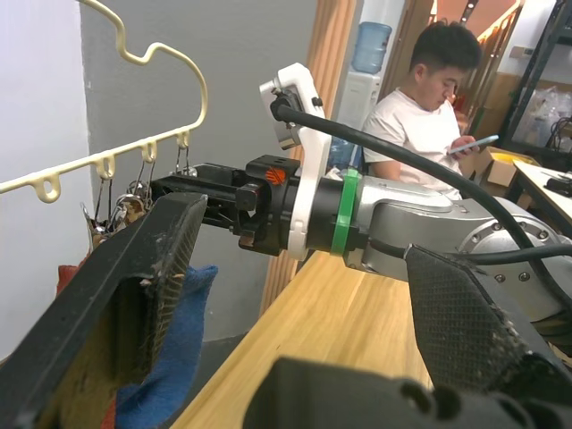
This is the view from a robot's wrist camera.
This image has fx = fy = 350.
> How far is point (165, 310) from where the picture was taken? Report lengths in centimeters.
Approximately 6.8 centimeters
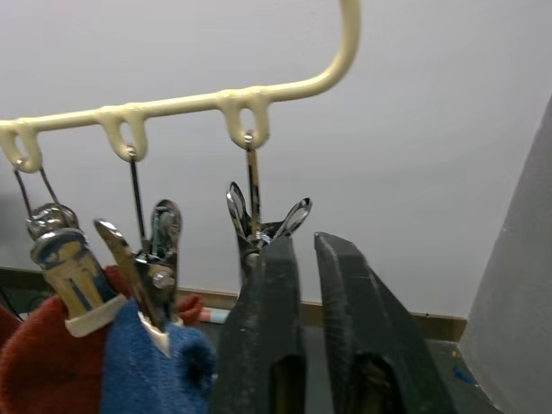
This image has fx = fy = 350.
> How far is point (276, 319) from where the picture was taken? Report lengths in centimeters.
Approximately 6.6 centimeters
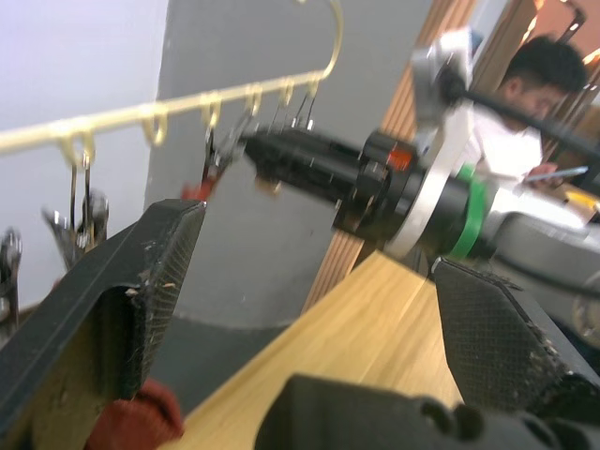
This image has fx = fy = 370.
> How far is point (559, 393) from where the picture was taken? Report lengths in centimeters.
Approximately 6.0 centimeters
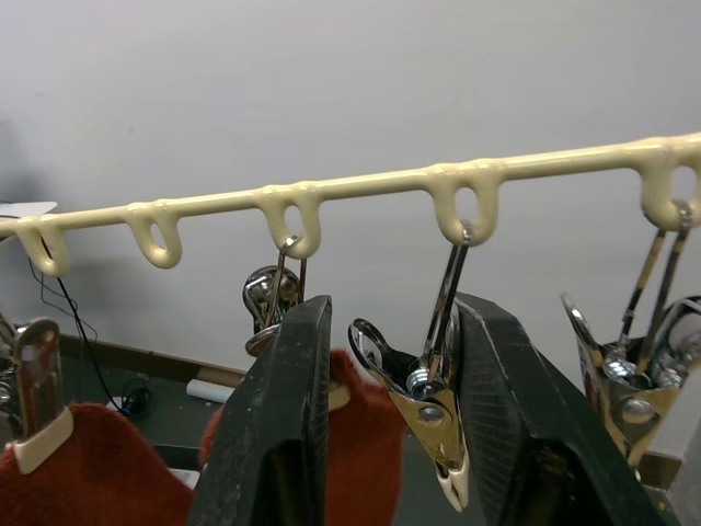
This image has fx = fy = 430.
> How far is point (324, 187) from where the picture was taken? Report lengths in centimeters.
Approximately 11.2 centimeters
